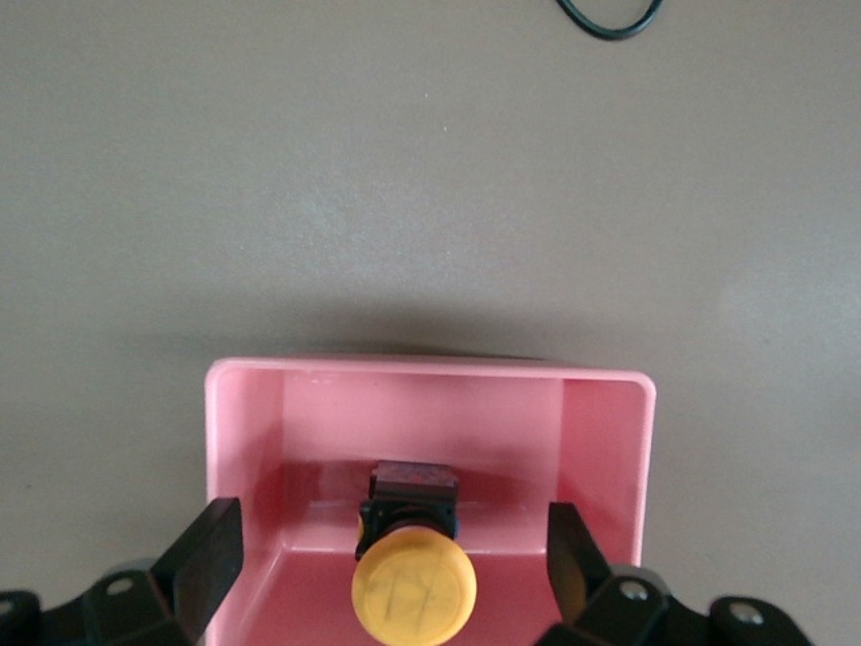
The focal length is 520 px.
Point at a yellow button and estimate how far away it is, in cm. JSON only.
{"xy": [413, 579], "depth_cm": 15.9}
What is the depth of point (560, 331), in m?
0.238
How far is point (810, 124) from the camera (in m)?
0.238
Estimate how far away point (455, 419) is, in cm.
23.7
